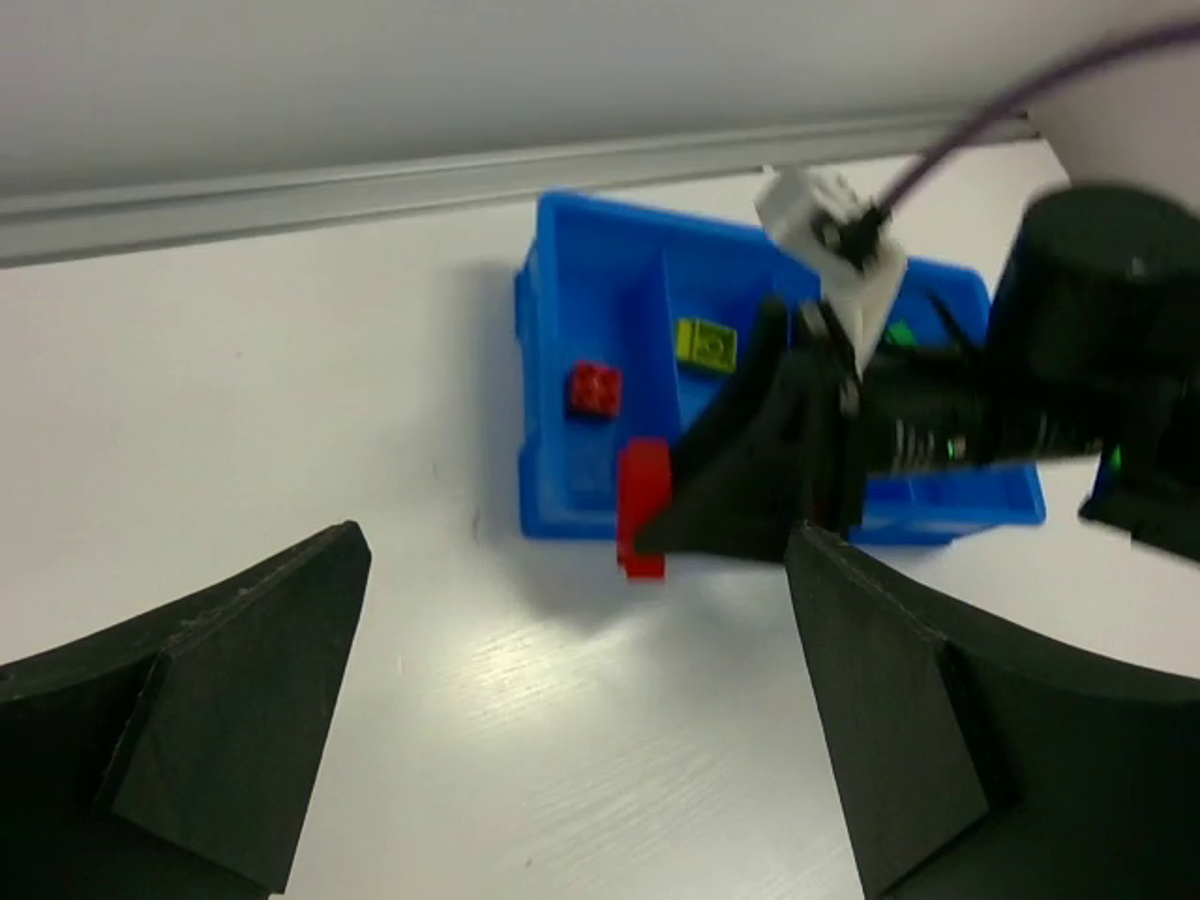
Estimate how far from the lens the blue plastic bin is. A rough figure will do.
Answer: 50 cm
